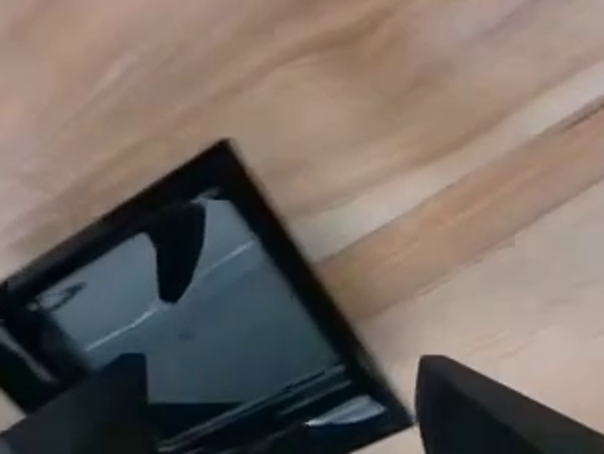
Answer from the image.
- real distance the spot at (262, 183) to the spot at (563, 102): 50 millimeters
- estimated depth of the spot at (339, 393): 131 millimeters
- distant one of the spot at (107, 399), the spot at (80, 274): The spot at (80, 274)
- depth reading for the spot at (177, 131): 109 millimeters
